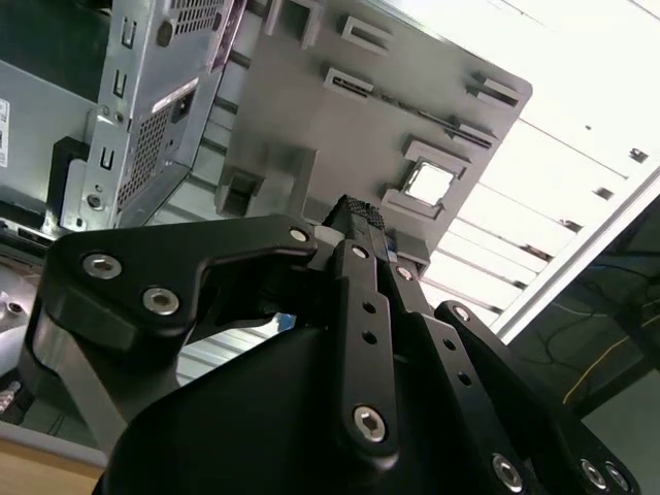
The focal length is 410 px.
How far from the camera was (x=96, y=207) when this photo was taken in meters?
0.210

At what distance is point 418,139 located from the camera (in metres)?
0.345

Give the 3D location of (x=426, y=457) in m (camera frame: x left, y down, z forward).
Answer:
(-0.017, 0.038, 0.072)

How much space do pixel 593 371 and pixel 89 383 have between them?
2.007m

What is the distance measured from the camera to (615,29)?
30.5 cm

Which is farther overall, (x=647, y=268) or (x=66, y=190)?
(x=647, y=268)

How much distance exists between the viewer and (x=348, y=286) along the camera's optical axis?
0.101 meters

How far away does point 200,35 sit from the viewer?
229mm

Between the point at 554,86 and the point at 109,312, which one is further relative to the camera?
the point at 554,86

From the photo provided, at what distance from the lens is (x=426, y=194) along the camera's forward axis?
361mm

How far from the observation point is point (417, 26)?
0.304 metres

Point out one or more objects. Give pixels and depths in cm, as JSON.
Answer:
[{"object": "small square chip", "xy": [428, 183], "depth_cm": 35.5}]

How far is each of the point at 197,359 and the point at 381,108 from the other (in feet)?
1.236

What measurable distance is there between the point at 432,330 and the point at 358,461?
4.5 cm

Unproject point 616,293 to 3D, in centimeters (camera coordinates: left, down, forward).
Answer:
(-101.7, 17.3, 142.9)

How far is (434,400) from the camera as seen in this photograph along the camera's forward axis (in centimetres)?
8.4

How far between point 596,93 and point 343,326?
355 millimetres

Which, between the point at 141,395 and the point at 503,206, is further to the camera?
the point at 503,206
